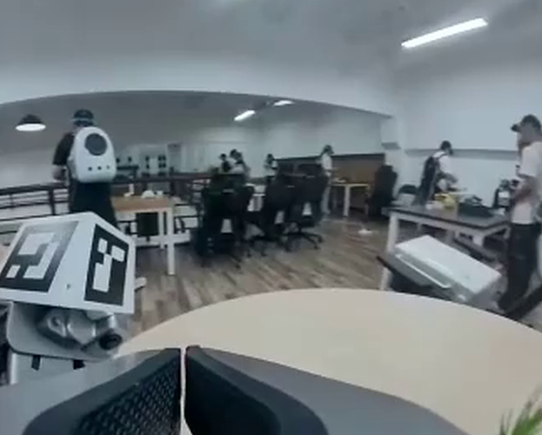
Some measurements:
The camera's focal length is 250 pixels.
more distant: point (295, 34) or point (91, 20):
Point (295, 34).
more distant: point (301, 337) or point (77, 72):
Point (77, 72).
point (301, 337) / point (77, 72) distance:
3.6 m.
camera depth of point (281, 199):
2.9 m.
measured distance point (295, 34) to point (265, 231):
3.1 m.
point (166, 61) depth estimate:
2.8 m.
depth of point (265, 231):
3.1 m.
